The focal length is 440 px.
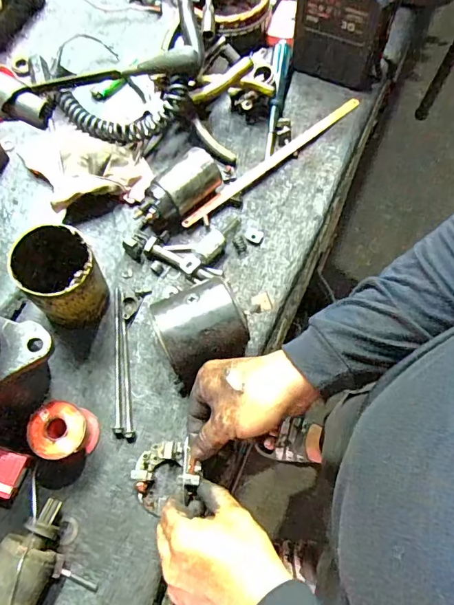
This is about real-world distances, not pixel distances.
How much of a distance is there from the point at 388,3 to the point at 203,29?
0.22 meters

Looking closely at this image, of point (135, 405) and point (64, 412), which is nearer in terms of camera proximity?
point (64, 412)

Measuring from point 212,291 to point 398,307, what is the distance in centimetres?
17.7

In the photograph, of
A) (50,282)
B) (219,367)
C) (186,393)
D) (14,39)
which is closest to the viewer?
(219,367)

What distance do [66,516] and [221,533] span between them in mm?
170

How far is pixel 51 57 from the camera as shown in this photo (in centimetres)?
59.9

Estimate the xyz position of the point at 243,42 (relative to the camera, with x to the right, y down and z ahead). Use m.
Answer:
(0.021, -0.345, 0.590)

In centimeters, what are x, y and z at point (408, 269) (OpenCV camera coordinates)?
(14.3, -2.6, 35.0)

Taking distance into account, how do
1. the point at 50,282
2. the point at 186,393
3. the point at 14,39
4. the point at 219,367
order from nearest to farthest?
the point at 219,367
the point at 50,282
the point at 186,393
the point at 14,39

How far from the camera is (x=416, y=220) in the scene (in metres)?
1.44

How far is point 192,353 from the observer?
43.4 cm

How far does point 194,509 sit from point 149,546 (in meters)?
0.06

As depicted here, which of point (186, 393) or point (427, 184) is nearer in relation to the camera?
point (186, 393)

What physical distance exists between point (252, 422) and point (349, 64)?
0.49m

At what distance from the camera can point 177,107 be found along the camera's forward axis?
20.91 inches

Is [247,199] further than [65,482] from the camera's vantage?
Yes

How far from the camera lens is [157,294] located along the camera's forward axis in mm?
520

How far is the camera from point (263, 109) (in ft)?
1.93

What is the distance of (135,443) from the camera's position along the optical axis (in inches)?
18.26

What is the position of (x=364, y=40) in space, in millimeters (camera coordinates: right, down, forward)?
(173, -329, 556)

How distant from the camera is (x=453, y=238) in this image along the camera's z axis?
33.5 centimetres

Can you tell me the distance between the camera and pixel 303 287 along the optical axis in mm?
562

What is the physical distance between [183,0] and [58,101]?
0.648 feet
